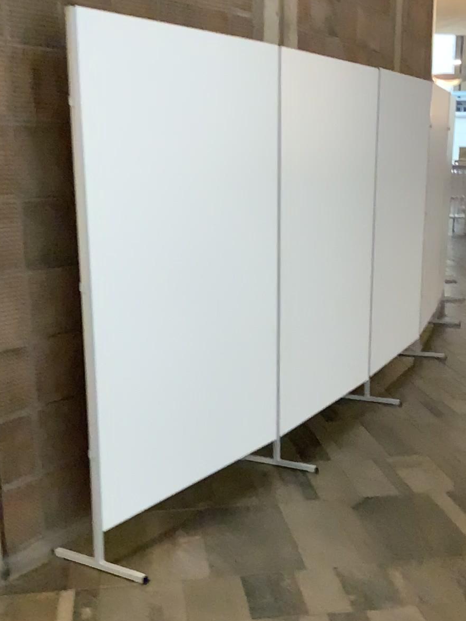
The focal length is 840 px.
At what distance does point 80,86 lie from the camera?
9.27 ft

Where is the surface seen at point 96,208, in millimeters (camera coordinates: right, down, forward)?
(-459, -343, 2907)

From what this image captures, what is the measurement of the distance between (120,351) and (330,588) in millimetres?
1126

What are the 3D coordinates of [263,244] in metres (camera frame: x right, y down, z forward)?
(0.14, -0.30, 3.80)

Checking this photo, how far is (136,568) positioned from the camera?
10.1 ft

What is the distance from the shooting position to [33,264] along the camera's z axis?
305 centimetres

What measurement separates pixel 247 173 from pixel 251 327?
68 cm

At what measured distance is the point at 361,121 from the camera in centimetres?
473

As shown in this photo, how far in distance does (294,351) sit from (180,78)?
1510 millimetres

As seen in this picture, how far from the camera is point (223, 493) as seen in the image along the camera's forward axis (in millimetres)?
3755

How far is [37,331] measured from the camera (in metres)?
3.10

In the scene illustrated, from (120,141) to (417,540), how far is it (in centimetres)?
187

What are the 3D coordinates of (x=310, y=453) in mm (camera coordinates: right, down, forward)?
(387, 716, 4168)

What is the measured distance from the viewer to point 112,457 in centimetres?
312

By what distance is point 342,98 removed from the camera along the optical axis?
4.44 metres

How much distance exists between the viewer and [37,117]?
3.01m

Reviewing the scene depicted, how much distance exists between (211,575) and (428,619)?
31.1 inches
